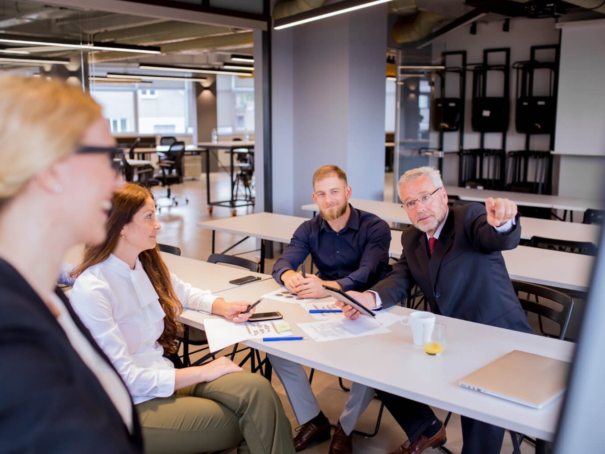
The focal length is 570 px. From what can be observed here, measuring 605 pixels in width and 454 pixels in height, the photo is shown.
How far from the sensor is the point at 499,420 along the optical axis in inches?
64.5

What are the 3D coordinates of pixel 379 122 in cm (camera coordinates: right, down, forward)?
(94, -127, 699)

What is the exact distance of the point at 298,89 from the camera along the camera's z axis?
6.91 m

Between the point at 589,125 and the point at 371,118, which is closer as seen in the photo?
the point at 371,118

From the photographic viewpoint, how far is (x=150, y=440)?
2009mm

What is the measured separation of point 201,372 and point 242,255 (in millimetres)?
5272

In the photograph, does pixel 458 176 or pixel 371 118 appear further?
pixel 458 176

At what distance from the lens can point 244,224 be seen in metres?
5.11

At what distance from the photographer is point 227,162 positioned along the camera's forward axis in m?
18.7

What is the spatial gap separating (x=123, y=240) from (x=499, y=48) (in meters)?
8.92

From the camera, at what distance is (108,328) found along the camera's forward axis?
2.04 meters

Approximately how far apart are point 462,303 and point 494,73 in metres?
8.22

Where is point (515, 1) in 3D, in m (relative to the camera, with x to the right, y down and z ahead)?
(2.37, -2.51, 6.39)

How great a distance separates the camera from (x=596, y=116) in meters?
8.14

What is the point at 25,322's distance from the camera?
763 mm

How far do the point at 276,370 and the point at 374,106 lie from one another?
477 centimetres

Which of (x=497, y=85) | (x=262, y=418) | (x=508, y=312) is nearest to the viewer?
(x=262, y=418)

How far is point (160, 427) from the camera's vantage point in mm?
2029

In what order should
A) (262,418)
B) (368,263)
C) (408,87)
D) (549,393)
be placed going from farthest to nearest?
(408,87), (368,263), (262,418), (549,393)

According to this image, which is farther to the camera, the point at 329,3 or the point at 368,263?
the point at 329,3

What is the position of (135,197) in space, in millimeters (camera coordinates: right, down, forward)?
(-692, -123, 2361)

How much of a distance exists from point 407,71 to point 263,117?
2.47m

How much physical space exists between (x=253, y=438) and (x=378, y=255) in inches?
56.1
